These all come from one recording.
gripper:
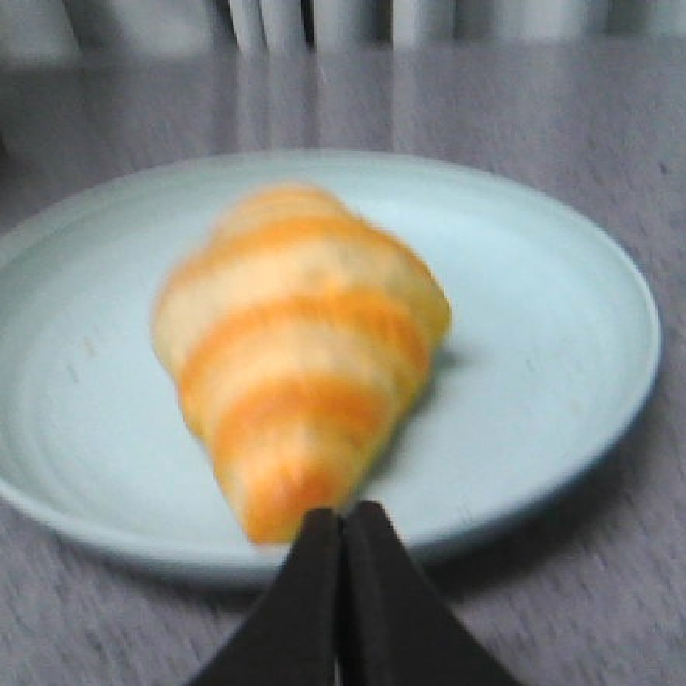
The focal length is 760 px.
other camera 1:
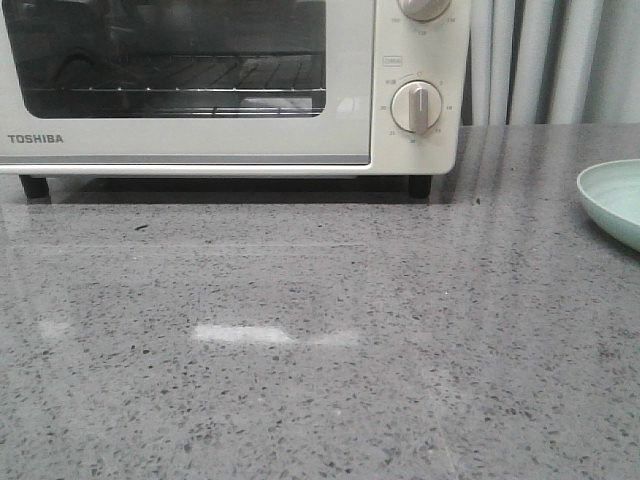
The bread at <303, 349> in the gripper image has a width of 75 millimeters.
